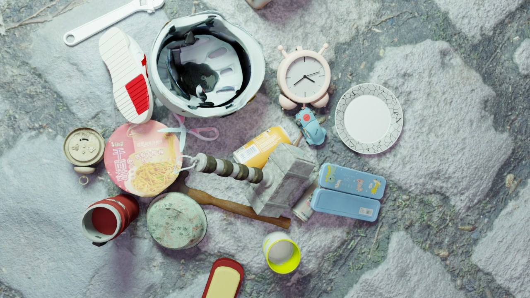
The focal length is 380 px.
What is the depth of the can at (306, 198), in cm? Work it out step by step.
Edges: (318, 177), (291, 211)
Physical size ~ 11.3 cm
Apparent size = sqrt((318 - 291)**2 + (211 - 177)**2) = 43 px
Distance from the camera = focal length * physical size / apparent size = 380 * 11.3 / 43 = 99.9 cm
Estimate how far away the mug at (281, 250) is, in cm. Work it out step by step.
Edges: (281, 231), (281, 274)
Physical size ~ 10.6 cm
Apparent size = 274 - 231 = 43 px
Distance from the camera = focal length * physical size / apparent size = 380 * 10.6 / 43 = 93.7 cm
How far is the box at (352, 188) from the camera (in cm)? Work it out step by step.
Edges: (314, 188), (380, 206)
Physical size ~ 17.4 cm
Apparent size = sqrt((380 - 314)**2 + (206 - 188)**2) = 68 px
Distance from the camera = focal length * physical size / apparent size = 380 * 17.4 / 68 = 97.2 cm
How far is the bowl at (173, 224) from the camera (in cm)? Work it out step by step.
Edges: (146, 221), (207, 221)
Physical size ~ 14.7 cm
Apparent size = 207 - 146 = 61 px
Distance from the camera = focal length * physical size / apparent size = 380 * 14.7 / 61 = 91.6 cm
